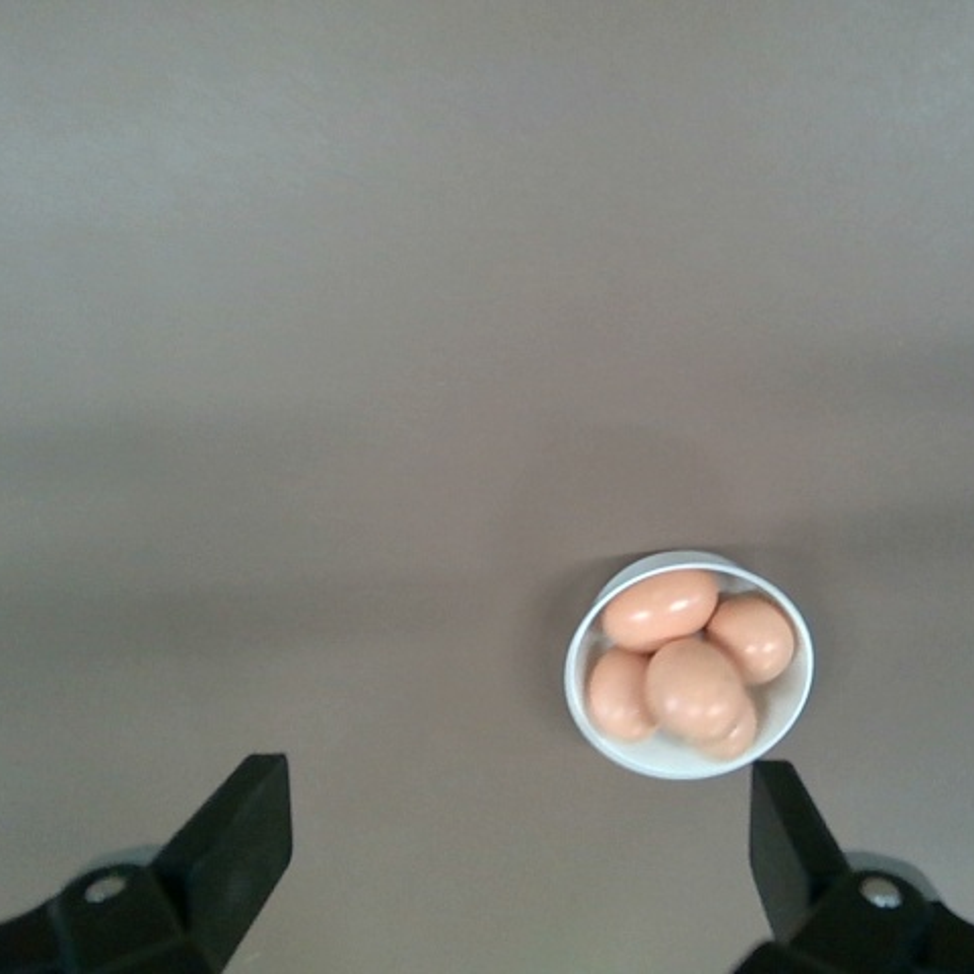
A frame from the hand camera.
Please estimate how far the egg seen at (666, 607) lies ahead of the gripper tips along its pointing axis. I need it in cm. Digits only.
21.2
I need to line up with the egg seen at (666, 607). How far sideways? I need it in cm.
right: 5.5
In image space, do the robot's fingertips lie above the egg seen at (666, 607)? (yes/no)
no
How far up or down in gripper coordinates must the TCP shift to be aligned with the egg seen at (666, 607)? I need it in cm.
down: 2.1
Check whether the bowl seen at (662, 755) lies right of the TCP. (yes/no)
yes
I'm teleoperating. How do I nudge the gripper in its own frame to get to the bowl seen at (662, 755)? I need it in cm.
right: 5.5; down: 10.2; forward: 22.4
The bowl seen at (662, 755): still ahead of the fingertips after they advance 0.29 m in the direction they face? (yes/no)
no
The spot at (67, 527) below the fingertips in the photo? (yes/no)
no
